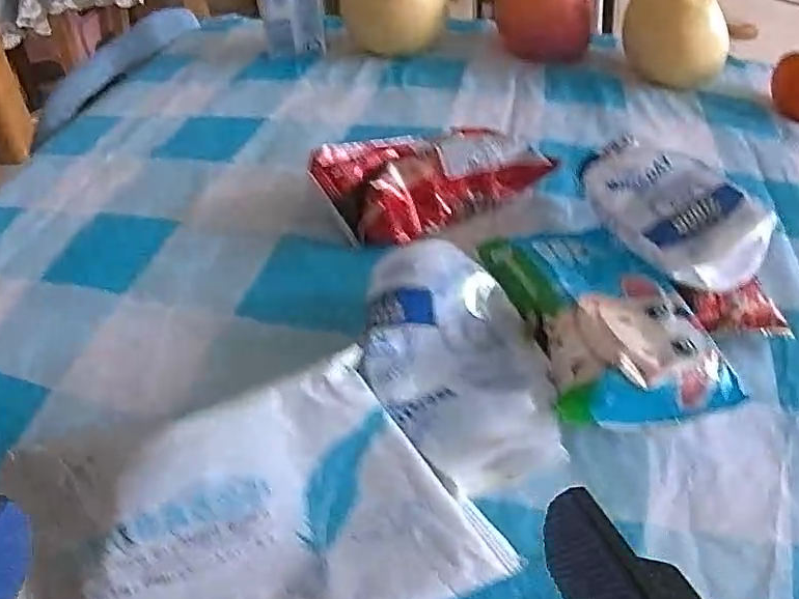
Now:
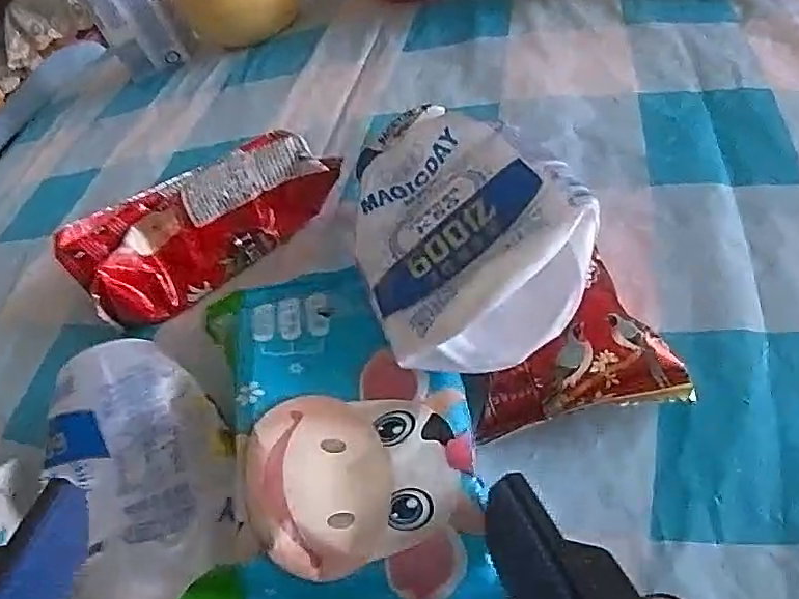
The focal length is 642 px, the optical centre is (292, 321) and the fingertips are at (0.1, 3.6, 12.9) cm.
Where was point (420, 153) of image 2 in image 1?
[640, 166]
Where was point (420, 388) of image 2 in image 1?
[662, 294]
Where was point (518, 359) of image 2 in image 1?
[730, 286]
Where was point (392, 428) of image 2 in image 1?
[655, 311]
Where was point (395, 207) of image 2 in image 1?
[641, 193]
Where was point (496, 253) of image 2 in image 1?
[724, 227]
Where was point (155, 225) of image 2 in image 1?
[413, 168]
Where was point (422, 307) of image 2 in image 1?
[686, 247]
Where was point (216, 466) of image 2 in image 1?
[533, 337]
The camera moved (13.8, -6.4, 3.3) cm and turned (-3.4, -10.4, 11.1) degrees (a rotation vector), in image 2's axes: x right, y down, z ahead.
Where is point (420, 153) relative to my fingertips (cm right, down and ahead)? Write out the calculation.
Same point in image 1: (640, 166)
Lens distortion: too large to triangulate
Depth by eye ~ 17.1 cm
Right of the camera ~ 3.5 cm
Down from the camera ~ -4.7 cm
From the fingertips = (right, down, depth) - fingertips = (3.5, -4.7, 17.1) - (0.1, 3.6, 12.9) = (3.4, -8.3, 4.2) cm
Would closing now pinch that exact spot? no
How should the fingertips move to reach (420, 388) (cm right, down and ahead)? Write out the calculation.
Same point in image 1: (662, 294)
Lens distortion: too large to triangulate
Depth by eye ~ 14.1 cm
Right of the camera = (x - centre x) * depth / focal length = (420 - 292) * 14.1 / 642 = 2.8 cm
Down from the camera = (y - centre y) * depth / focal length = (388 - 321) * 14.1 / 642 = 1.5 cm
From the fingertips = (right, down, depth) - fingertips = (2.8, 1.5, 14.1) - (0.1, 3.6, 12.9) = (2.7, -2.1, 1.2) cm
Would closing now pinch that exact spot? no
